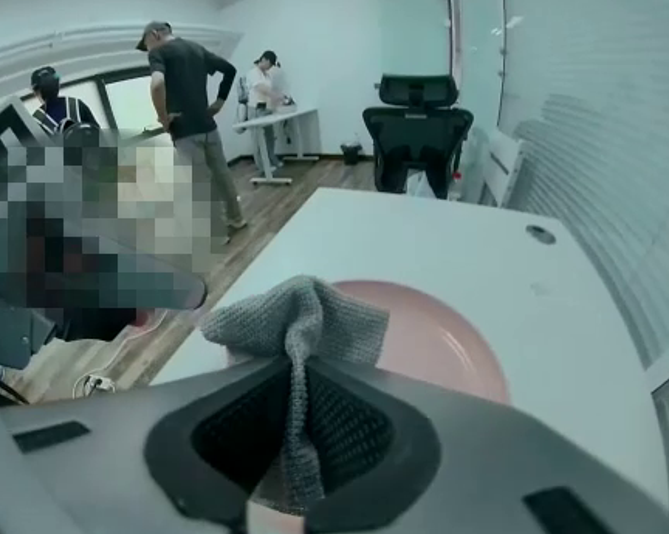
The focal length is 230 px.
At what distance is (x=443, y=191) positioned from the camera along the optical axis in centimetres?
127.8

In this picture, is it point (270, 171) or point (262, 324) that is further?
point (270, 171)

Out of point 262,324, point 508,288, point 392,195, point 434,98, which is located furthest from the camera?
point 434,98

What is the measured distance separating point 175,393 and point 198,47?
1.816m

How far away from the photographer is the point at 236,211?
5.897 ft

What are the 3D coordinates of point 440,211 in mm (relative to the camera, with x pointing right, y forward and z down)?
(219, 460, -110)

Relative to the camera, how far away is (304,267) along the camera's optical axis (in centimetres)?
35.1

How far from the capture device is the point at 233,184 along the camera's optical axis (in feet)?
5.494

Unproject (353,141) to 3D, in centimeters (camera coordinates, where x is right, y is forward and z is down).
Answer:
(27.8, 275.0, -158.4)

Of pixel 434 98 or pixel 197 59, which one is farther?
pixel 197 59

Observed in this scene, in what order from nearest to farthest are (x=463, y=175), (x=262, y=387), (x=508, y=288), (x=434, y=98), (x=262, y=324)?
(x=262, y=387)
(x=262, y=324)
(x=508, y=288)
(x=434, y=98)
(x=463, y=175)

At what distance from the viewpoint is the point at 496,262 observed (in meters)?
0.342

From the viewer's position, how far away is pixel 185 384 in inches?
2.74

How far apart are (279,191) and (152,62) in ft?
5.465

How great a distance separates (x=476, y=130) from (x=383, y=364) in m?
1.500

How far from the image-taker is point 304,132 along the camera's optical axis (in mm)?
2821

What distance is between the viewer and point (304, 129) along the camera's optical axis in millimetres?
2789

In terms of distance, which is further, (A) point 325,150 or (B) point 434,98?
(A) point 325,150

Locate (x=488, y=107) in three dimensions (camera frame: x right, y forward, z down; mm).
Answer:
(789, 919, -753)

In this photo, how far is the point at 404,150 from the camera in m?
1.156

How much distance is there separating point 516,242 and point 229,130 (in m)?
3.529

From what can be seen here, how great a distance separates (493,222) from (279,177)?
2.616m

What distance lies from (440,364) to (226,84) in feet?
6.113
